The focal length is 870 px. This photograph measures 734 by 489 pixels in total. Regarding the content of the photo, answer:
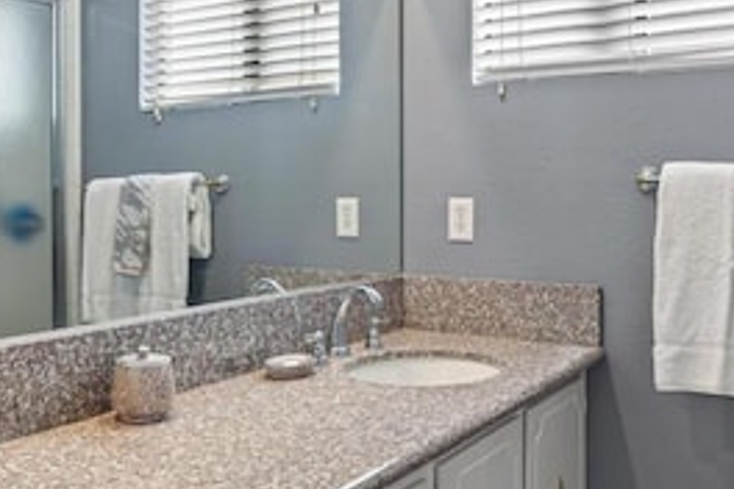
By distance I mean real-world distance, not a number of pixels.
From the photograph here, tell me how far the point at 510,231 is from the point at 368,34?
0.66 meters

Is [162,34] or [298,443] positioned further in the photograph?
[162,34]

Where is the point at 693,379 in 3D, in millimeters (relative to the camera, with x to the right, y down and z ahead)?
(734, 302, 2066)

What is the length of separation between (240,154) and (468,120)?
0.71 meters

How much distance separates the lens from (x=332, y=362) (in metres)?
2.10

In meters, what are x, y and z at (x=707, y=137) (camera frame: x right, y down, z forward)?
(0.79, -0.26, 2.11)

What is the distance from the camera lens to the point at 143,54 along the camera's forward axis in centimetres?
171

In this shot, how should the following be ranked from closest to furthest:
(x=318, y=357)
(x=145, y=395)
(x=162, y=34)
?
(x=145, y=395)
(x=162, y=34)
(x=318, y=357)

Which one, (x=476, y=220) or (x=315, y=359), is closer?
(x=315, y=359)

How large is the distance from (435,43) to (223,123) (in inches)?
30.1

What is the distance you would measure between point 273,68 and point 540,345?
0.98m

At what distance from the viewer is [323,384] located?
1847 millimetres

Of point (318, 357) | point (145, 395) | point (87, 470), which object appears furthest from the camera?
point (318, 357)

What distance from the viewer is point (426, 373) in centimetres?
221

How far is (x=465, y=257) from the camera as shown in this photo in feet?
8.00

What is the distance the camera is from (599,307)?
7.44ft

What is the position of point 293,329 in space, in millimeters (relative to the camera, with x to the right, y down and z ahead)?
(-183, 201, 2099)

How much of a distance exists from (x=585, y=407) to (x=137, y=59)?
140 centimetres

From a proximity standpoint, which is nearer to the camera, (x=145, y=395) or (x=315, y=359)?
(x=145, y=395)

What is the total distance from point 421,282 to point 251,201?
667mm

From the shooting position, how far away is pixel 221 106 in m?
1.94

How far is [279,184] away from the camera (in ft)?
6.95

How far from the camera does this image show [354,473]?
1.26 m
